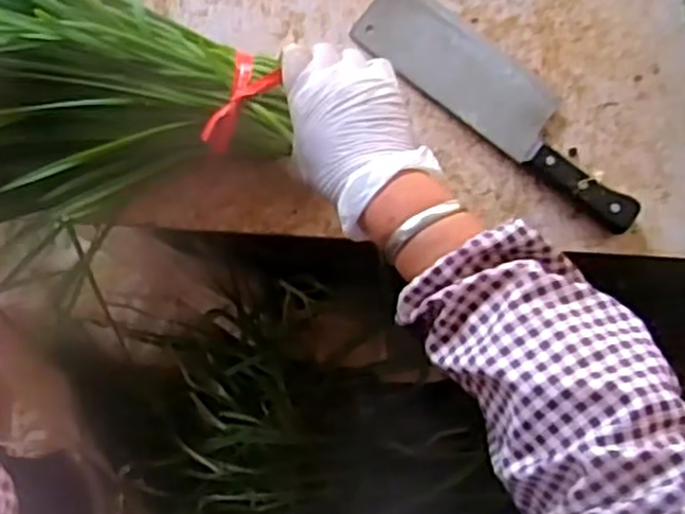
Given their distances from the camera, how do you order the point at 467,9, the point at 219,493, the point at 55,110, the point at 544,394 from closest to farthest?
1. the point at 544,394
2. the point at 55,110
3. the point at 467,9
4. the point at 219,493

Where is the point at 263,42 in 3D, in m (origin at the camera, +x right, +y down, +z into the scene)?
(-0.065, -0.171, 0.603)

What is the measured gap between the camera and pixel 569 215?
2.093 feet

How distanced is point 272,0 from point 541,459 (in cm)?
40.1

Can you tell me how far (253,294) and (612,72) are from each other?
37.9cm

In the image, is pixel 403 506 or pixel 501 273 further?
pixel 403 506

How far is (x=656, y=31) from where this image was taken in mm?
648

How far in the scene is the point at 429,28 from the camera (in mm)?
623

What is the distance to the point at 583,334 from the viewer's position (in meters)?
0.416

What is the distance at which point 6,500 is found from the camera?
1.256ft

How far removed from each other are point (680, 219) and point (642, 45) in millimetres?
146

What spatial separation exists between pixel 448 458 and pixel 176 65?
490 millimetres

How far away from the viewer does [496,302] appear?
17.22 inches

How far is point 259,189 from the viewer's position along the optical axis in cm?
58.1

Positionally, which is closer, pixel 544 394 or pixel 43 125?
pixel 544 394

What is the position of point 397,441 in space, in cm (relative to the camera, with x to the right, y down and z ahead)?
(5.4, 18.9, 79.8)

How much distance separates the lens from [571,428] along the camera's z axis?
399mm

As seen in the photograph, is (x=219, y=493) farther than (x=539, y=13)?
Yes

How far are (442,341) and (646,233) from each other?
0.915ft

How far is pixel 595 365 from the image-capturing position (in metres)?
0.404

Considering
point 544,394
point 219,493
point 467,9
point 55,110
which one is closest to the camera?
point 544,394

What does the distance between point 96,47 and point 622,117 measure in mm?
417

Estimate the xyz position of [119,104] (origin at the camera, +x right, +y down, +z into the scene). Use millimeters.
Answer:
(-154, -105, 511)
